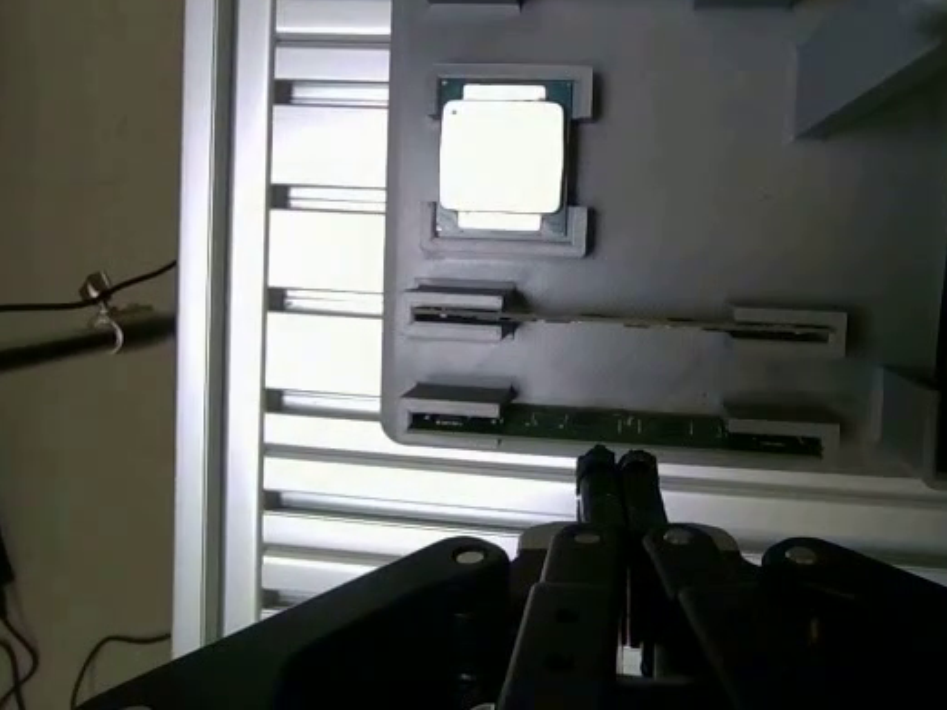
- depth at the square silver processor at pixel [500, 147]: 240 millimetres
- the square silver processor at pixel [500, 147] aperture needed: 41 millimetres
